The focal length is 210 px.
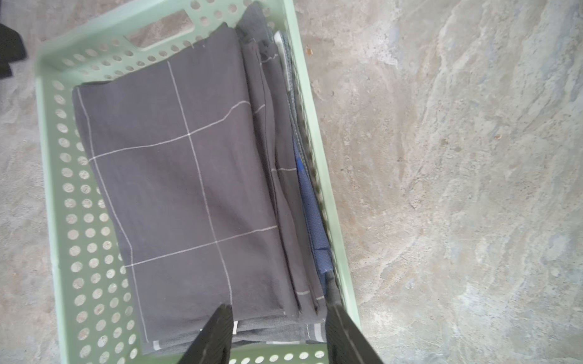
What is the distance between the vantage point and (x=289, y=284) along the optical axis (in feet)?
0.516

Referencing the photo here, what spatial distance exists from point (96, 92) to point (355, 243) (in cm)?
28.7

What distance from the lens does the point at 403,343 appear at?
0.679 ft

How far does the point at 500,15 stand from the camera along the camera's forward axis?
0.221m

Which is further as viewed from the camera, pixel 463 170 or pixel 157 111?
pixel 463 170

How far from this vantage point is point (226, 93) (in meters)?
0.180

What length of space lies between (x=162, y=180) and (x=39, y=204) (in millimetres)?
279

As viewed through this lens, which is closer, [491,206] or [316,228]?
[316,228]

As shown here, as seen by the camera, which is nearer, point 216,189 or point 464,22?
point 216,189

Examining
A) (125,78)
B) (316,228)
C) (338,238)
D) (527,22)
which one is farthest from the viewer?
(527,22)

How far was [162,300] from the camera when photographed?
7.15 inches

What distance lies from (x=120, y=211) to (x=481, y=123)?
347mm

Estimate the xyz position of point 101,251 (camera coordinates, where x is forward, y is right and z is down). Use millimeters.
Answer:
(213, -203, 69)

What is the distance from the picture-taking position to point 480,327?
199 mm

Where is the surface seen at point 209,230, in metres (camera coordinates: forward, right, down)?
(0.178, -0.071, 0.039)

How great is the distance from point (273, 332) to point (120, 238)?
164mm

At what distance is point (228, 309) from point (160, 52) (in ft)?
0.829

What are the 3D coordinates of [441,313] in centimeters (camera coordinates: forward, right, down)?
(20.5, 14.2, 11.7)

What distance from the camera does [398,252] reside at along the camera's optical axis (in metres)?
0.215

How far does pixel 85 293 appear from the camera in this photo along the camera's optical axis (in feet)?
0.626

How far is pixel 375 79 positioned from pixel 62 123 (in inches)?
12.89

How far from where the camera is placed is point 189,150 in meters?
0.187

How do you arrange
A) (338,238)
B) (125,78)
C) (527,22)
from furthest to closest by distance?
1. (527,22)
2. (125,78)
3. (338,238)
